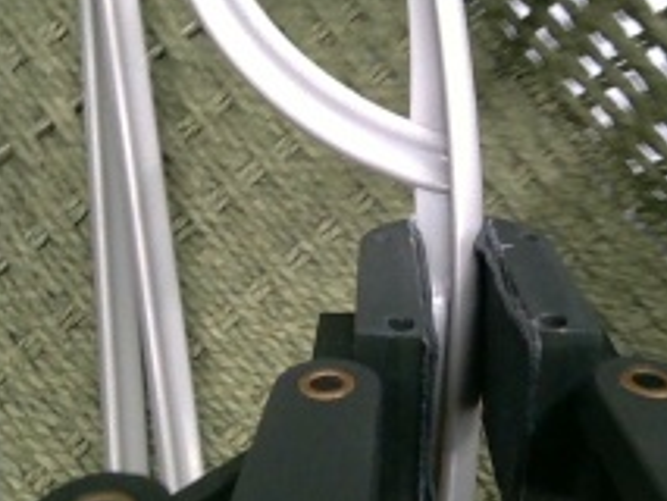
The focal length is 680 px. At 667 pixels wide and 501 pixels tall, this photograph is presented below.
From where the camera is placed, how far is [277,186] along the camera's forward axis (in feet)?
0.644

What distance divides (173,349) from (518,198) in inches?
4.33

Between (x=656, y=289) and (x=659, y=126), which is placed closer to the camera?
(x=659, y=126)

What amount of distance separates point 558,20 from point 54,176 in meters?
0.145

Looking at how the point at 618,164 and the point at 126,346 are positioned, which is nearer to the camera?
the point at 126,346

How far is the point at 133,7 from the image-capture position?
0.647ft

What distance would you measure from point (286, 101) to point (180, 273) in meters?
0.105

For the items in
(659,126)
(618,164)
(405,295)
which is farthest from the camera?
(618,164)

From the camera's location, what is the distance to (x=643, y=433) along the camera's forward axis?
0.062 metres

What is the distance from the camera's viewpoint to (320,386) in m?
0.073

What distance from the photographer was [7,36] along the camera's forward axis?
0.196 metres

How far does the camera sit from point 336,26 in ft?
0.685

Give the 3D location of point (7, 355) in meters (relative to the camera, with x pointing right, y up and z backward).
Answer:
(-0.083, -0.027, -0.178)

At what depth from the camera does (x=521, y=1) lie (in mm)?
192

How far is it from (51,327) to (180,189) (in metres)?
0.049

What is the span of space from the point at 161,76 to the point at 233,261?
5.8 cm

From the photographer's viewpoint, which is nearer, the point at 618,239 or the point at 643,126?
the point at 643,126

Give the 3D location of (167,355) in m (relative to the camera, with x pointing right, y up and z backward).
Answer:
(-0.042, -0.027, -0.177)

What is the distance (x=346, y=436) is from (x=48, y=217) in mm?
146

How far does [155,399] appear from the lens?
17.6cm

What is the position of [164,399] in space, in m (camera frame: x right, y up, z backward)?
(-0.042, -0.038, -0.175)

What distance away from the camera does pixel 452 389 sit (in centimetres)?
9.1

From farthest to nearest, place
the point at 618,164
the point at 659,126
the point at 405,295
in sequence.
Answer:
the point at 618,164, the point at 659,126, the point at 405,295
